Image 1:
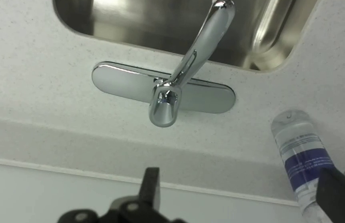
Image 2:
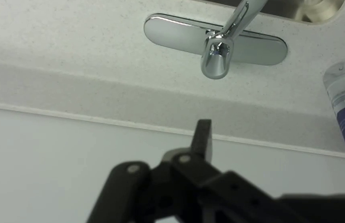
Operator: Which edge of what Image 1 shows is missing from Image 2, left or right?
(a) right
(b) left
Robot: a
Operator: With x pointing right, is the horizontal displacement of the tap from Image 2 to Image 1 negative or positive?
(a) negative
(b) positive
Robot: a
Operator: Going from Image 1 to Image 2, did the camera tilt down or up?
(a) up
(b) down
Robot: b
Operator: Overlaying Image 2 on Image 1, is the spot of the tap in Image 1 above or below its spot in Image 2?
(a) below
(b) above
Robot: a
